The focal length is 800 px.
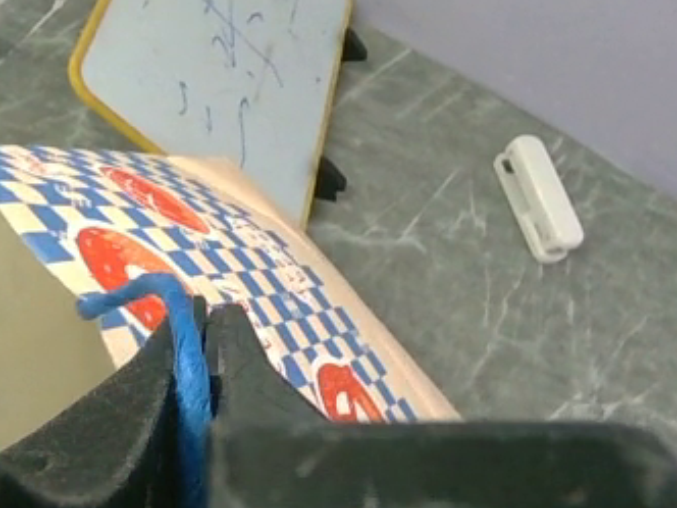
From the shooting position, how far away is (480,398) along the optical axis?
0.60 m

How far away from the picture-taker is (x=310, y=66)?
64.3 centimetres

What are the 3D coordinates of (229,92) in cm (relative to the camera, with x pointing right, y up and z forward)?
(-7.7, 11.3, 55.2)

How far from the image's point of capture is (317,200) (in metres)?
0.63

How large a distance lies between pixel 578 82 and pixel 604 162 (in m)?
0.08

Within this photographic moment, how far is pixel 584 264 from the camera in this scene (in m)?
0.70

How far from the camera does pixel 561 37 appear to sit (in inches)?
27.47

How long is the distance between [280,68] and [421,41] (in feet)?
0.64

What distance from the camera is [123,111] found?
46.7 cm

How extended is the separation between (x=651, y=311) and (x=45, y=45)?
1.776 feet

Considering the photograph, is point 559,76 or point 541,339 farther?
point 559,76

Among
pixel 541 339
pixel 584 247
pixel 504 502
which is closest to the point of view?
pixel 504 502

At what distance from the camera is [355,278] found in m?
0.61

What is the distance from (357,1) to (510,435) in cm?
74.4

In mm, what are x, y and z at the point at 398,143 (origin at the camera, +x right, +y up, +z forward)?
(50, 94, 693)

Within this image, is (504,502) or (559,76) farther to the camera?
(559,76)

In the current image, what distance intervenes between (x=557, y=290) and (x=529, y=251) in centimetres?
3.8

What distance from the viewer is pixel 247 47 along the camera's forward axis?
1.909 ft

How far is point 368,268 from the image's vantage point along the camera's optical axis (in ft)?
2.04

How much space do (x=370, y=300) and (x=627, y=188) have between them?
0.29 m

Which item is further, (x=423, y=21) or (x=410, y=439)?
(x=423, y=21)

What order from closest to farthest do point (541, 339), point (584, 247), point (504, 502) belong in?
1. point (504, 502)
2. point (541, 339)
3. point (584, 247)

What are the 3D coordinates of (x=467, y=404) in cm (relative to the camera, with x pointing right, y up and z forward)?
(9.1, -10.7, 59.4)
